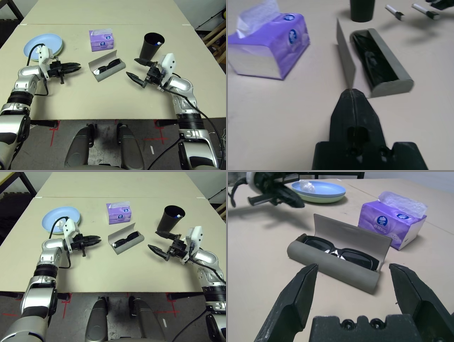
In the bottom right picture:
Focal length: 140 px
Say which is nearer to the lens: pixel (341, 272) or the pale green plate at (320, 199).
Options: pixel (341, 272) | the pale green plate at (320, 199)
pixel (341, 272)
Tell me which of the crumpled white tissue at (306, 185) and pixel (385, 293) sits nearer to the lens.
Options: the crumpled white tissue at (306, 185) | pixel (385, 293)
pixel (385, 293)
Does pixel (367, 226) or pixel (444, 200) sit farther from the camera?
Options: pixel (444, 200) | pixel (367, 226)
pixel (444, 200)
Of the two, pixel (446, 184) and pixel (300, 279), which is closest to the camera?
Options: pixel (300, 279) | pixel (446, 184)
pixel (300, 279)
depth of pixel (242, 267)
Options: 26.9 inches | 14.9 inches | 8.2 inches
8.2 inches
